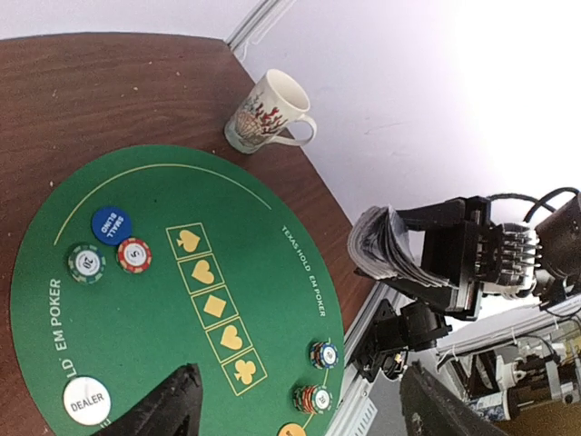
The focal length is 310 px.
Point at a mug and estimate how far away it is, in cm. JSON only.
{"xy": [277, 102], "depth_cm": 43.4}
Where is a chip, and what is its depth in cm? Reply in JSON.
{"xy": [133, 253], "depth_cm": 30.5}
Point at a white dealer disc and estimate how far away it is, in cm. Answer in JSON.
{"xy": [85, 397], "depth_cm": 20.9}
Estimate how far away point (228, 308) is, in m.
0.375
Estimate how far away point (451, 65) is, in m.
0.505
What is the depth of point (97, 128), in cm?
33.9
